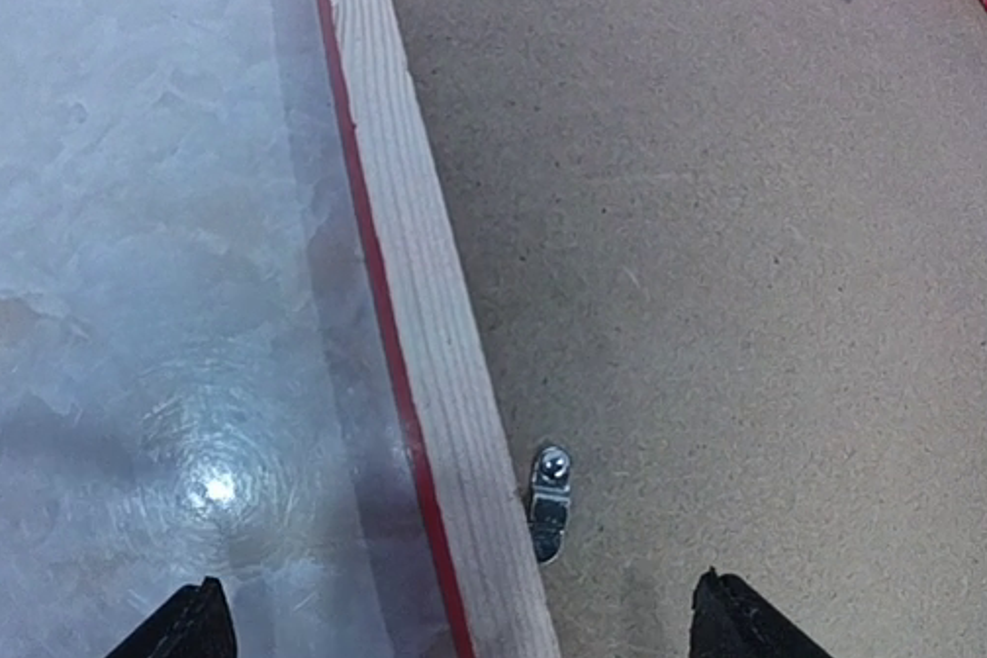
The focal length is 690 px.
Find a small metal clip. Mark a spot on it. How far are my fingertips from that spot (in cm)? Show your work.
Where the fingertips would meet: pixel (458, 621), depth: about 9.4 cm
Small metal clip: pixel (551, 469), depth: about 13.6 cm
Forward = object depth - fingertip depth = 13.6 - 9.4 = 4.2 cm
Right of the fingertips: about 1.9 cm
Down from the fingertips: about -1.2 cm
Straight-line distance = sqrt(forward^2 + right^2 + down^2) = sqrt(4.2^2 + 1.9^2 + (-1.2)^2) = 4.8 cm
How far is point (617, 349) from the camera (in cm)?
14.8
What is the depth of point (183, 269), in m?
0.146
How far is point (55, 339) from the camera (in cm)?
13.4
